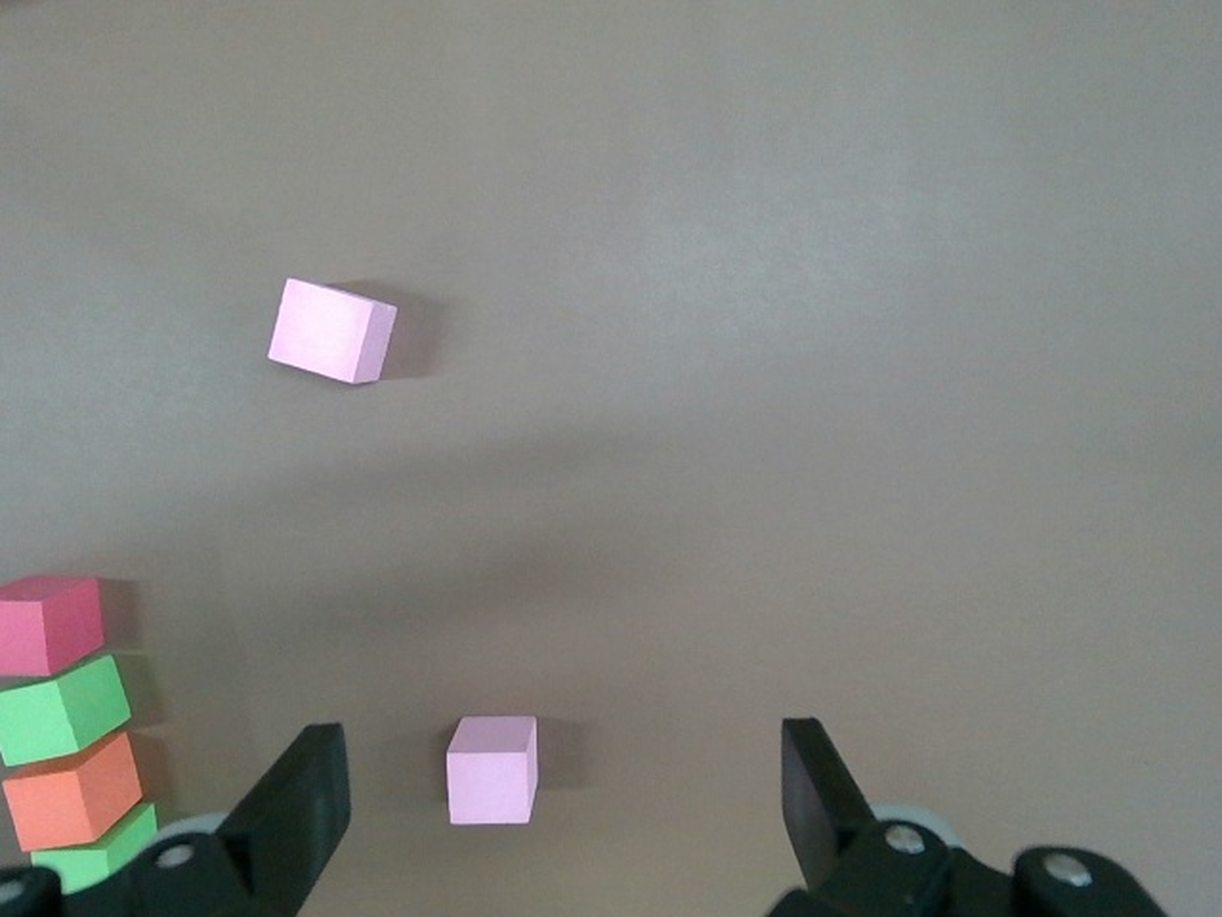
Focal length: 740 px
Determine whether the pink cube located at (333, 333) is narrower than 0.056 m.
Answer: no
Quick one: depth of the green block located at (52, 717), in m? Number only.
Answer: 0.559
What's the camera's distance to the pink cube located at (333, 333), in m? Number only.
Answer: 0.516
